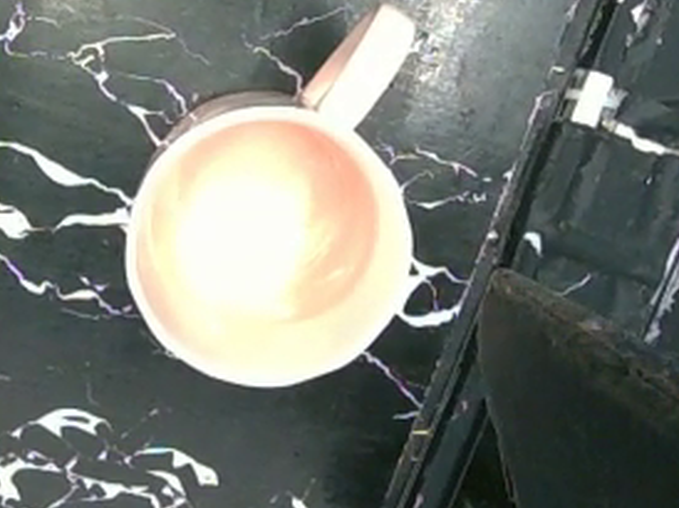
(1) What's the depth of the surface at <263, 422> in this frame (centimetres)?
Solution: ~40.7 centimetres
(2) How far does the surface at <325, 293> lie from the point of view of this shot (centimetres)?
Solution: ~34.7 centimetres
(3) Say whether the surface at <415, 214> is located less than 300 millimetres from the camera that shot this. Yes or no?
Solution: No
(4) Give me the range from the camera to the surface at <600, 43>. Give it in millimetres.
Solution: ~388 millimetres
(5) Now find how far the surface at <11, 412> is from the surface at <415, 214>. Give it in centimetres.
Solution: ~18.3 centimetres
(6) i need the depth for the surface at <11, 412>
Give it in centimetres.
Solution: ~39.2 centimetres
